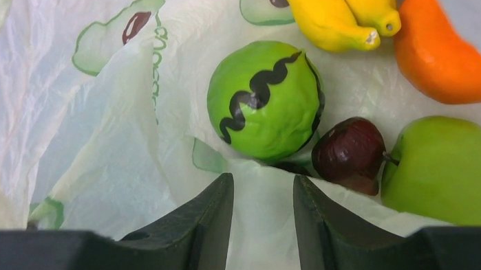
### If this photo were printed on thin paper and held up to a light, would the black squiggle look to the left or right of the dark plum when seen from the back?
Right

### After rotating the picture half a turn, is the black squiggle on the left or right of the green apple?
Right

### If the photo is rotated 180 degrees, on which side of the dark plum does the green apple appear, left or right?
Left

